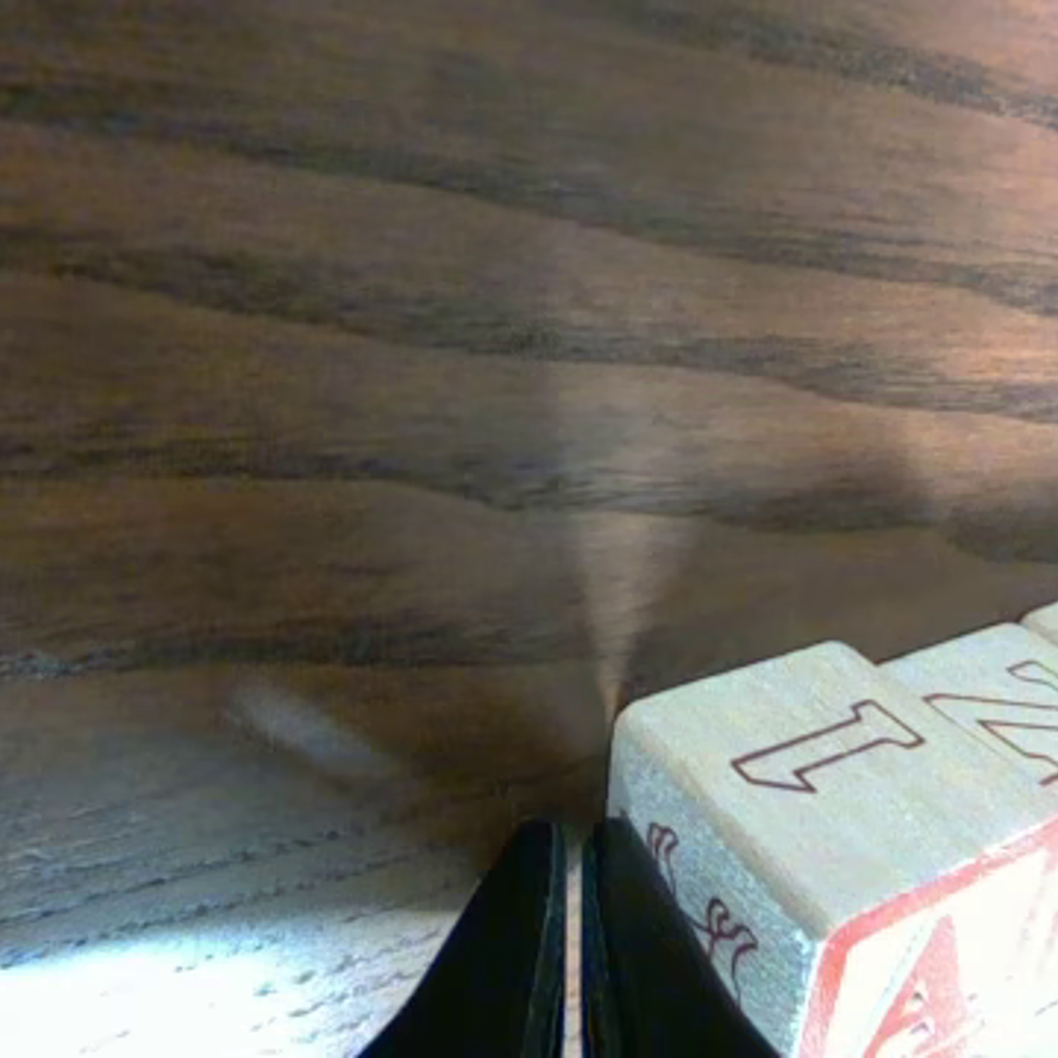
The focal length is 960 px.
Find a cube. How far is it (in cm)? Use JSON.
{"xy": [856, 856], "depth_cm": 7.7}
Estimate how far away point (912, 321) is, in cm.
9.2
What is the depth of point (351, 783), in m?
0.082
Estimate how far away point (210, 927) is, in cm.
8.1
